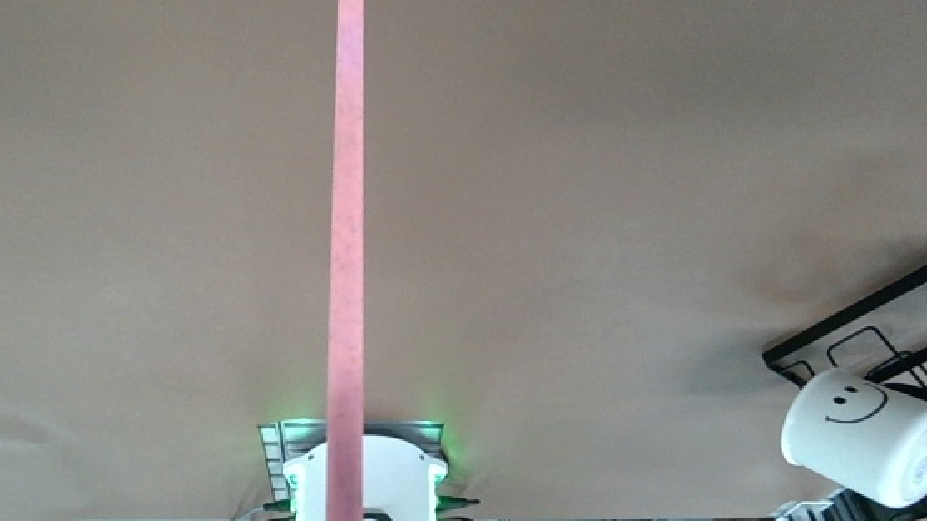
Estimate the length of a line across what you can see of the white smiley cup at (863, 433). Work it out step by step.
Real size ≈ 8.5 cm
Edge pixels: (844, 486), (882, 386)
Apparent size = sqrt((882 - 844)^2 + (486 - 386)^2) = 107 px
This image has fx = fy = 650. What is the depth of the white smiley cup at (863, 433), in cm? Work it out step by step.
Distance from the camera = focal length * real size / apparent size = 650 * 8.5 / 107 = 51.6 cm
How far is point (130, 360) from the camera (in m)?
0.59
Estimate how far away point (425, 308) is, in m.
0.54
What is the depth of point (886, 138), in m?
0.42
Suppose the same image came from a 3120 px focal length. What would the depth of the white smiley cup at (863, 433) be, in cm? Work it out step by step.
Distance from the camera = focal length * real size / apparent size = 3120 * 8.5 / 107 = 247.9 cm
